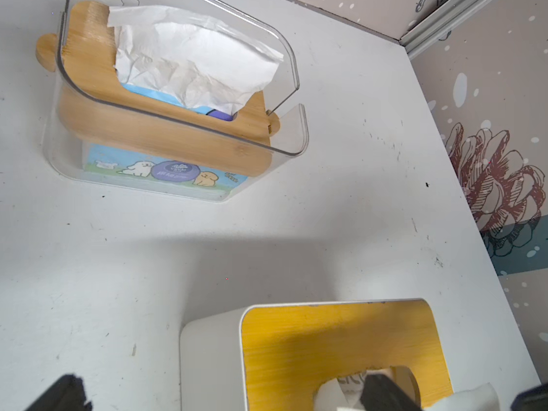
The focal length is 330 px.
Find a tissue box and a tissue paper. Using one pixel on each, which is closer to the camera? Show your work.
Tissue box: at (110, 125), depth ~ 20.4 cm
Tissue paper: at (185, 56), depth ~ 22.9 cm
Compare the depths: 20.4 < 22.9
Closer: tissue box
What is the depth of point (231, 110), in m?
0.283
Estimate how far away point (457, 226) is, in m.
0.590
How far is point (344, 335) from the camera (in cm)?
23.1
